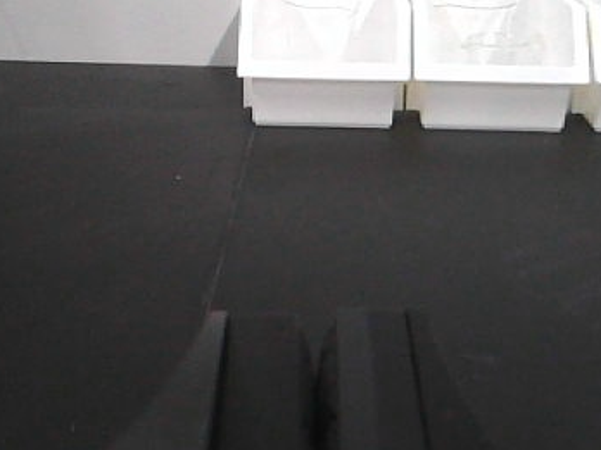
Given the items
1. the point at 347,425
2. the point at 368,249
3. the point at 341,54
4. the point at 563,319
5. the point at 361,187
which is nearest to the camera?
the point at 347,425

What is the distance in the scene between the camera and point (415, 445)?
89 millimetres

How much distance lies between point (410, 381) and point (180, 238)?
47.7 cm

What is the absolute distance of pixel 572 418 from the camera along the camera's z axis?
408 mm

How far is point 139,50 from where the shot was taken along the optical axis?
37.25 inches

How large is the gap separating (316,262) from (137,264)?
0.111 meters

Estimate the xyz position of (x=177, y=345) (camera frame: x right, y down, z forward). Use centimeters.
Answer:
(-6.5, 6.3, 45.5)

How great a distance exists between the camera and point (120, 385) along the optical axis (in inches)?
16.76

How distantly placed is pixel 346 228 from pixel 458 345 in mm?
150

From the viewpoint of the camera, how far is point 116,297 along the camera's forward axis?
19.66 inches

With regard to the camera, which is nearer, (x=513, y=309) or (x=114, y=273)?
(x=513, y=309)

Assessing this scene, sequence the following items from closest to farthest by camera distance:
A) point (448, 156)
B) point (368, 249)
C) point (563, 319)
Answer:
point (563, 319) → point (368, 249) → point (448, 156)

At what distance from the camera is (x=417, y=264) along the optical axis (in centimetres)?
53.9

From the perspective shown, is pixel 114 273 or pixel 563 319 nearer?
pixel 563 319

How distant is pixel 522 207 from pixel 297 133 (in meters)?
0.222

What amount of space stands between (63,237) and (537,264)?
307 mm

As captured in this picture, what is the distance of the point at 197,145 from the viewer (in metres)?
0.722

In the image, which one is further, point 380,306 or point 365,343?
point 380,306

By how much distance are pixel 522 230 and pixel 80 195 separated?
0.316 metres

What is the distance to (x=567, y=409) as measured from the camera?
0.413m

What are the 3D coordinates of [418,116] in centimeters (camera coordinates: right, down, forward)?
(11.2, -10.3, 79.8)

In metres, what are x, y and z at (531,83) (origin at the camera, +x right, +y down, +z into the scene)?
(0.199, -0.123, 0.727)

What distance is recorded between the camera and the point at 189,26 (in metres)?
0.934
